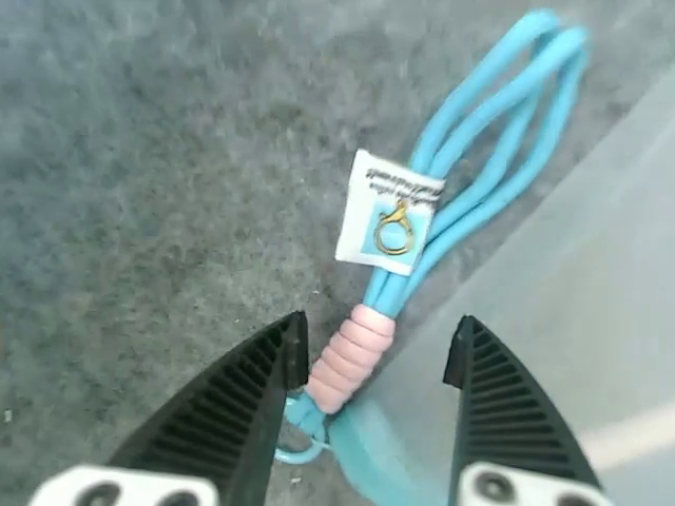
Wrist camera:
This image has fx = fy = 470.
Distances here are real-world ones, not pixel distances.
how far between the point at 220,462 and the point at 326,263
7.4 centimeters

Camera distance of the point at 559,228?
15.1 centimeters

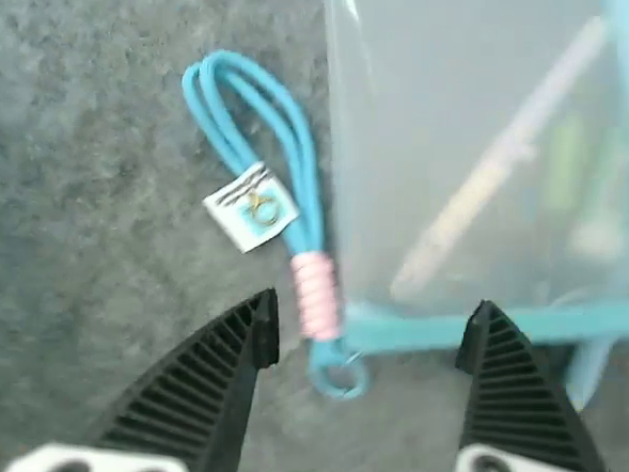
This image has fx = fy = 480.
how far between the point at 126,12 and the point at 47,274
11.6 centimeters

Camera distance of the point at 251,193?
19.8 centimeters

